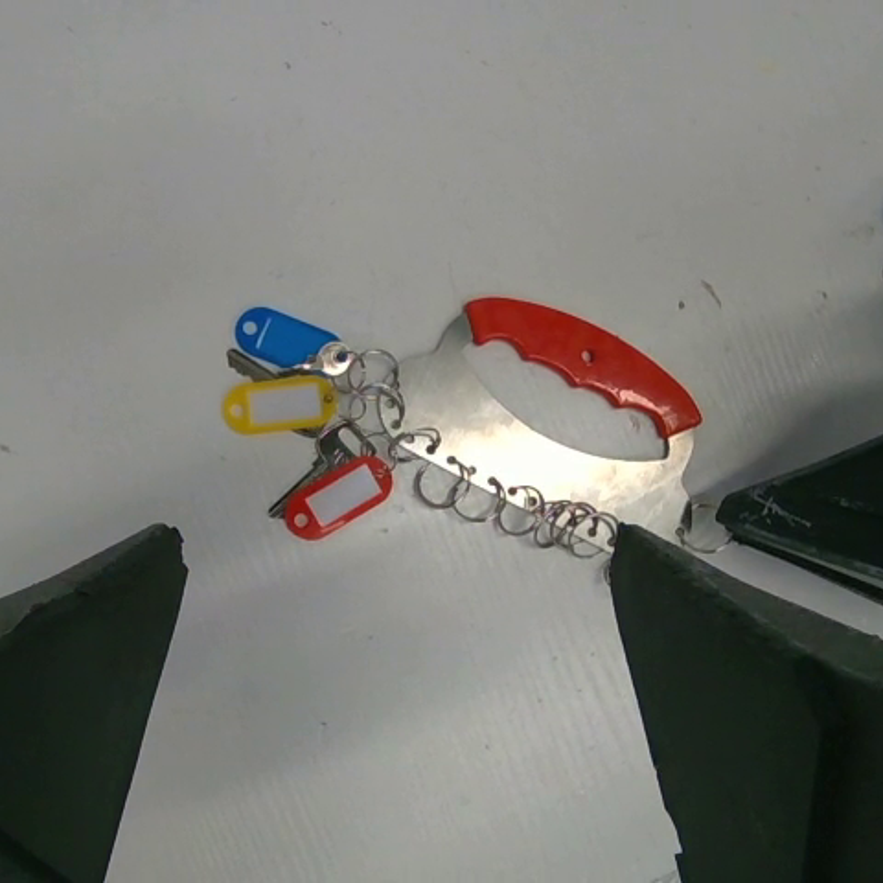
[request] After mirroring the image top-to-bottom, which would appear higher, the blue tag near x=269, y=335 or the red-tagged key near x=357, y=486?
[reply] The red-tagged key.
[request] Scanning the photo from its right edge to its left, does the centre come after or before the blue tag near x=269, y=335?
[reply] Before.
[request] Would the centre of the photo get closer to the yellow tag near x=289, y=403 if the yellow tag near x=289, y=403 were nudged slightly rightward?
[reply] Yes.
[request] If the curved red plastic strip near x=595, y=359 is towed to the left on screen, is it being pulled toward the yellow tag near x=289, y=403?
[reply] Yes.
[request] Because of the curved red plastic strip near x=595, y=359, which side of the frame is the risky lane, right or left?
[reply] Right.
